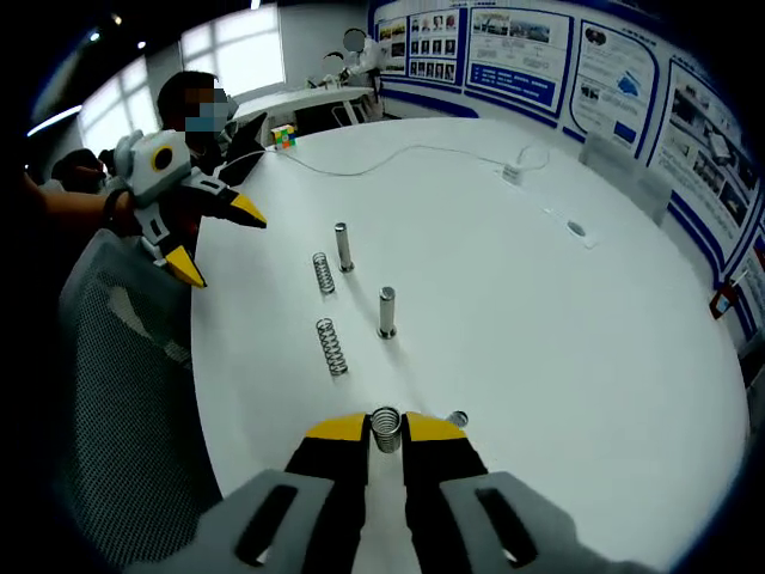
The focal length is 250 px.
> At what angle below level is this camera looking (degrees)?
51 deg
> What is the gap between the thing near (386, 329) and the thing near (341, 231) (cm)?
8 cm
